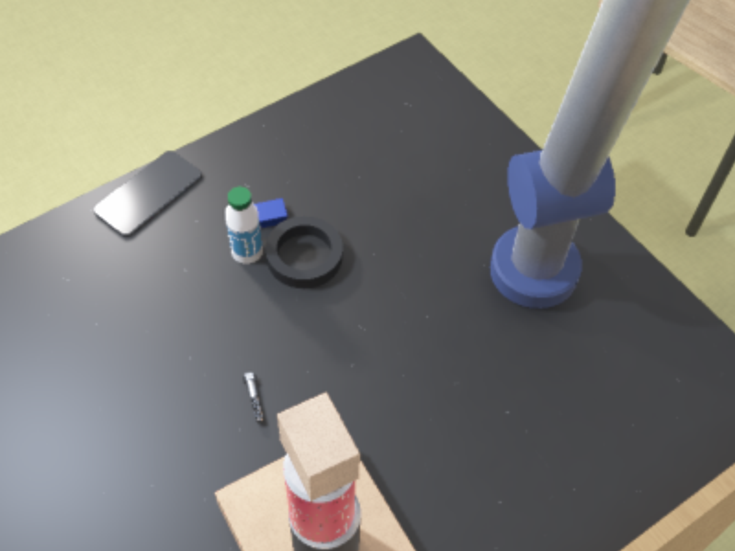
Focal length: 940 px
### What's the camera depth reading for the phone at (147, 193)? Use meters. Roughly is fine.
1.4m

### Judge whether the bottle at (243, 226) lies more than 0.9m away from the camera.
Yes

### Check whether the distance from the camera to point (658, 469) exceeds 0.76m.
Yes

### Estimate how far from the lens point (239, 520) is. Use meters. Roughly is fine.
1.1m

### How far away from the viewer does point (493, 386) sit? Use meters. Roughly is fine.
1.2m

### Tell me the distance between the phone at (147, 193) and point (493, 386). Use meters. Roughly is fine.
0.6m

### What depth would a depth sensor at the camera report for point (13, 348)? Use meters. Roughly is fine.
1.2m

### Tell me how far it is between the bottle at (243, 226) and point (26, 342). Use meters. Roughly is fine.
0.3m

